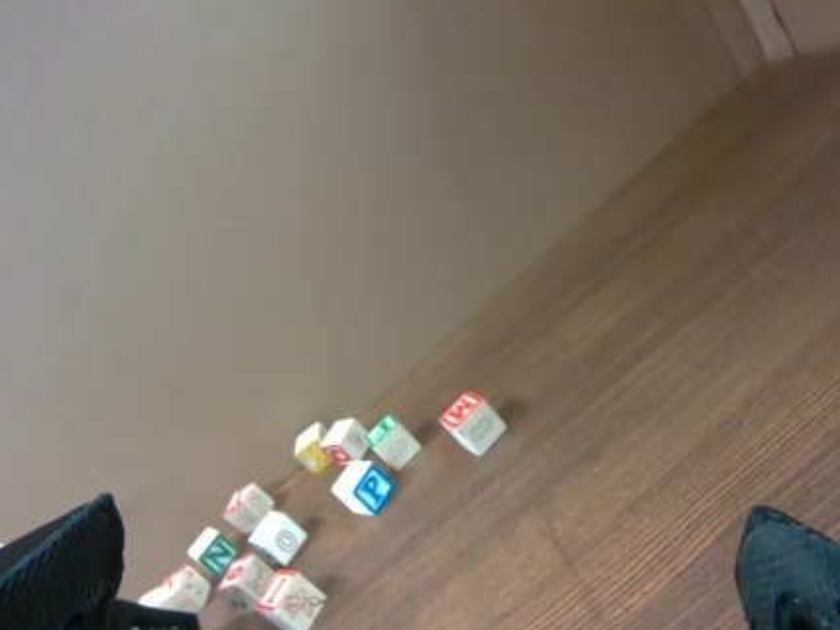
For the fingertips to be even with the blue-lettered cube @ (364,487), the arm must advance 12 in.
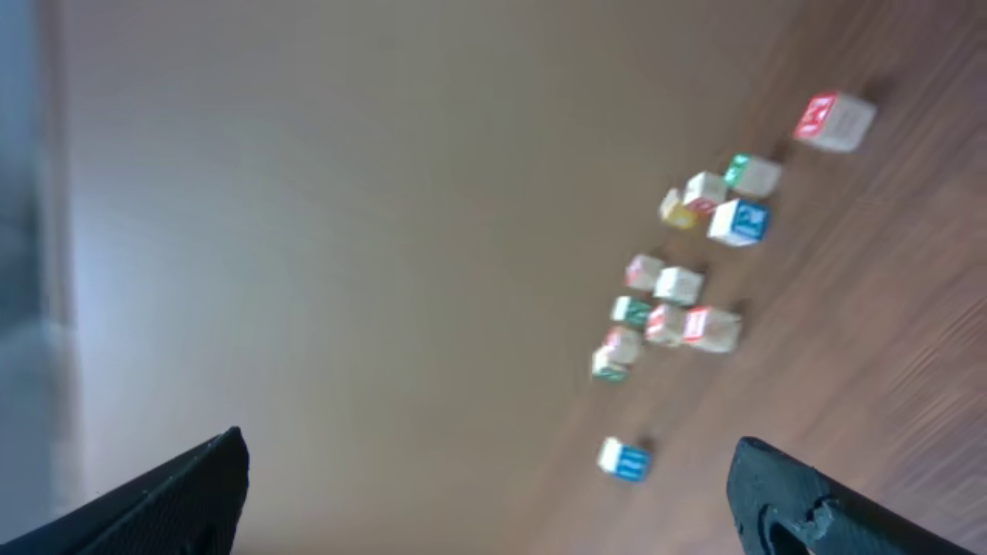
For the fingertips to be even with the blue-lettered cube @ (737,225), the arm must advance 13 in.
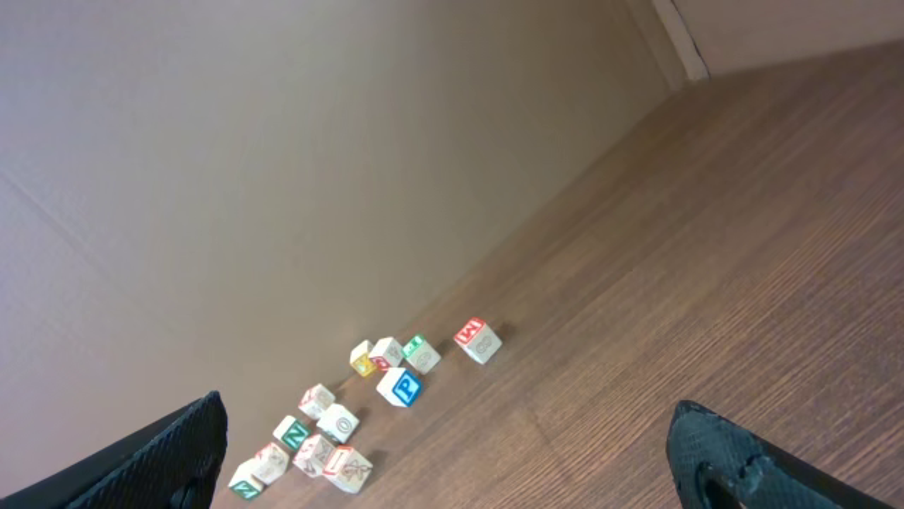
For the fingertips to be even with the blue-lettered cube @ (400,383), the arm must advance 12 in.
